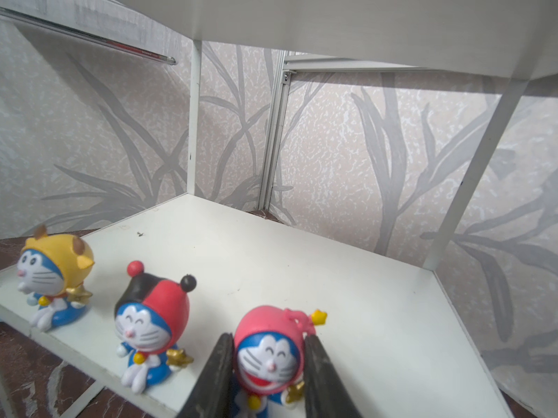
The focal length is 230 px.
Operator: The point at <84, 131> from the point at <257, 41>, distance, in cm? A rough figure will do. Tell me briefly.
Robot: Looks like 45 centimeters.
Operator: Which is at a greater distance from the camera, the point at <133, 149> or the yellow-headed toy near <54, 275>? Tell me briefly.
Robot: I'd go with the point at <133, 149>.
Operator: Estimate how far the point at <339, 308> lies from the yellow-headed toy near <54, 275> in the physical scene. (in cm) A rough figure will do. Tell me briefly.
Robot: The distance is about 16 centimeters.
